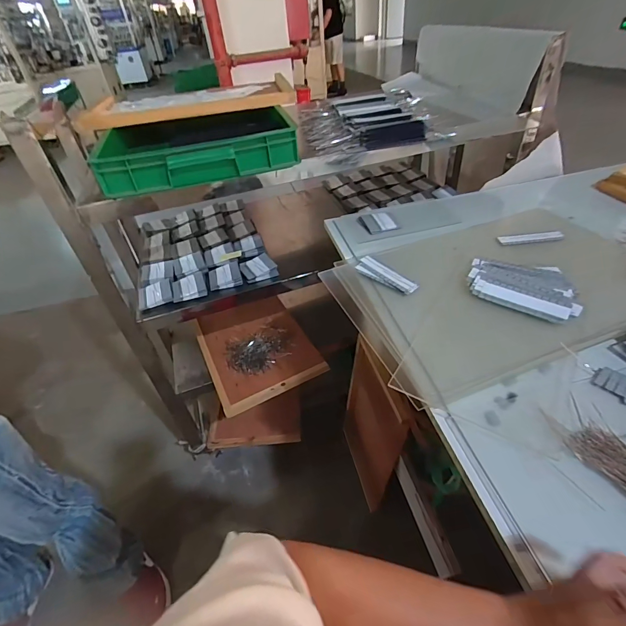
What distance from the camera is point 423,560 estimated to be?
2.880ft

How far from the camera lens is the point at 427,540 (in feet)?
2.651

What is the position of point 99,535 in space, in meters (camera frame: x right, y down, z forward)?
(-0.505, 0.528, 0.854)

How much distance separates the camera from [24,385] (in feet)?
4.990

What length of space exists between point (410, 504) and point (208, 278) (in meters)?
0.737

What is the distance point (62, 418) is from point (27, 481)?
0.978 metres

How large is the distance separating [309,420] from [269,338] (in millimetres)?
338

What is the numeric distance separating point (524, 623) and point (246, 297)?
996mm

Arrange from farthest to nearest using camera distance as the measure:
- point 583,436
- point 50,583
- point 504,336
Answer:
point 50,583
point 504,336
point 583,436

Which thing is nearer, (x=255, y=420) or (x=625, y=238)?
(x=625, y=238)

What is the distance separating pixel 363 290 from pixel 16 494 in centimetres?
68.5

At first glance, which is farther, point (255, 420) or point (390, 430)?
point (255, 420)

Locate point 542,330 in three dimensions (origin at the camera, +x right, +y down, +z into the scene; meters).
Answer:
(0.333, 0.026, 0.523)

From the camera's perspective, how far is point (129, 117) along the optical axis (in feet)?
2.552

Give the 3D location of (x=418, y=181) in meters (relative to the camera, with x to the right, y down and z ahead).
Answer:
(0.344, -0.428, 1.172)

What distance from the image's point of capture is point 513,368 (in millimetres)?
486

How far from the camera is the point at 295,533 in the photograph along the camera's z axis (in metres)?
1.153

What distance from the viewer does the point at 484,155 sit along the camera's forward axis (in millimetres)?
1016

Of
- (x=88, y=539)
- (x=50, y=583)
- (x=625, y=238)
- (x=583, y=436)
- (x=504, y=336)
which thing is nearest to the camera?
(x=583, y=436)

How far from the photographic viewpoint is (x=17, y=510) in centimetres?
61.5

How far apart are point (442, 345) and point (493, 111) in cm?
67.5

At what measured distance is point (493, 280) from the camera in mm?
594

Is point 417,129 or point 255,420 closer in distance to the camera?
point 417,129
